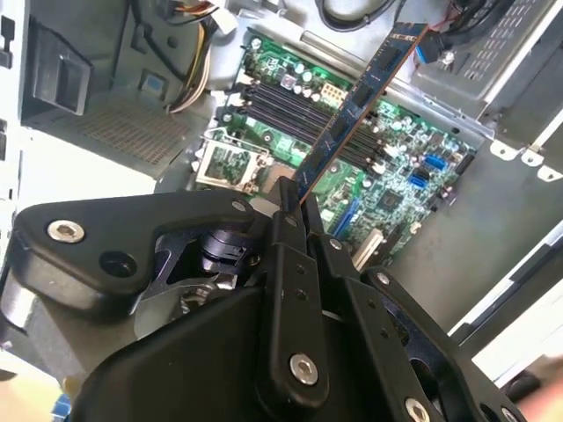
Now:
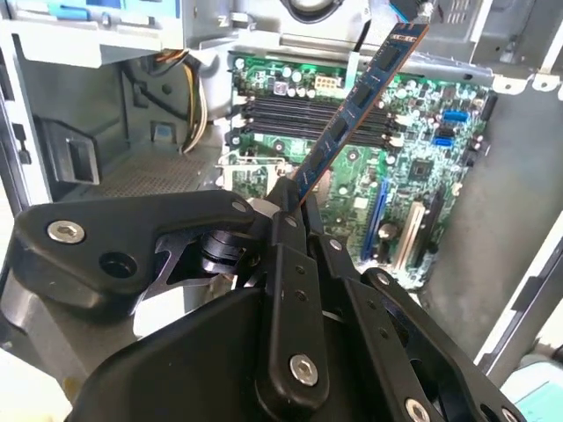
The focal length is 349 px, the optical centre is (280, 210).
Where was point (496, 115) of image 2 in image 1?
[468, 172]
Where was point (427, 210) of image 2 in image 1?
[384, 239]
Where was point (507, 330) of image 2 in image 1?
hidden
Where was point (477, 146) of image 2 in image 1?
[444, 195]
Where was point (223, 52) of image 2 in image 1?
[243, 26]
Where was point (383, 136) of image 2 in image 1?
[368, 160]
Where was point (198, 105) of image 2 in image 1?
[200, 70]
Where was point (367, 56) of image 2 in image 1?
hidden
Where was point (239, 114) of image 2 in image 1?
[239, 93]
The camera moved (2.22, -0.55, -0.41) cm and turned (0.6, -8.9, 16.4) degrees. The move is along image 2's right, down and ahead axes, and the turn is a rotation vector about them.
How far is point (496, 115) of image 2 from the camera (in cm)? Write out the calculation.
Same point in image 1: (468, 172)
Lens distortion: small
Corrected for the turn = (468, 172) rotated by (-0.6, 8.9, -16.4) degrees = (523, 107)
Parallax in x = 523 - 496 = 27 px
Pixels from centre = 523 - 280 = 243 px
Depth = (focal length * move right - pixels from centre * move ahead) / parallax = (349 * 2.22 - 243 * (-0.41)) / 27 = (774.78 - (-99.63)) / 27 = 874.41 / 27 = 32.4 cm
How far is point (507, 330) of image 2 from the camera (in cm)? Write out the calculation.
Same point in image 1: hidden, so can't triangulate
Depth by eye: about 25.1 cm
